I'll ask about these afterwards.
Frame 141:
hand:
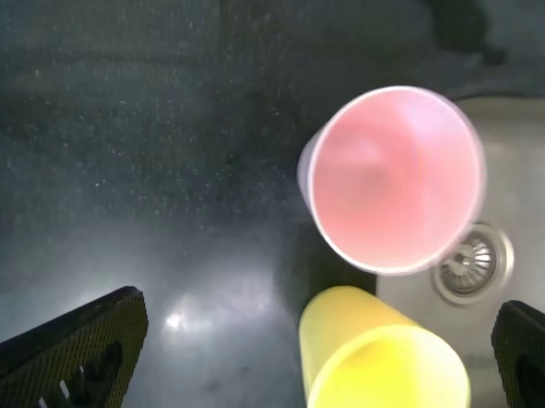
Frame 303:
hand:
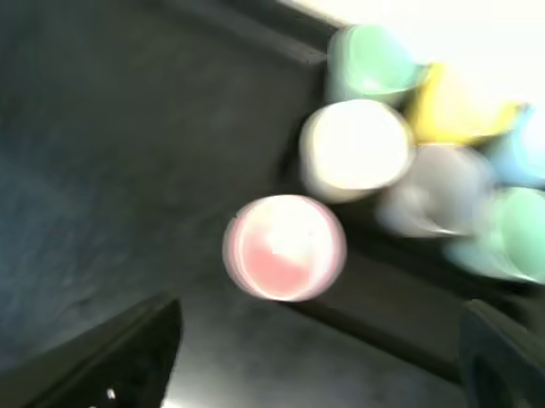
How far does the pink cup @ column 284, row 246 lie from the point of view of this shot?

28.2 centimetres

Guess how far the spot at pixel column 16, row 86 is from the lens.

38.6 centimetres

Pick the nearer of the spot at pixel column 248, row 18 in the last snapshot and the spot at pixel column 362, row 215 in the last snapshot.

The spot at pixel column 362, row 215 in the last snapshot

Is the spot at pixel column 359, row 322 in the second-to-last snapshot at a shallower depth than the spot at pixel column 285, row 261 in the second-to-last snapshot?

Yes

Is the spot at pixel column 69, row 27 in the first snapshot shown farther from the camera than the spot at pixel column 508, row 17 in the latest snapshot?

No

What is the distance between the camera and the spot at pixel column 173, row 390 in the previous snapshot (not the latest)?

23.8 centimetres

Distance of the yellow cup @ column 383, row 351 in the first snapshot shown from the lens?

20.0 centimetres

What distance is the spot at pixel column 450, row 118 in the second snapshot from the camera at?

31.5 centimetres

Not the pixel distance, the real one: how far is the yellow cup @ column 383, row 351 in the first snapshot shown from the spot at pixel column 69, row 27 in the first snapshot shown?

25.0 centimetres

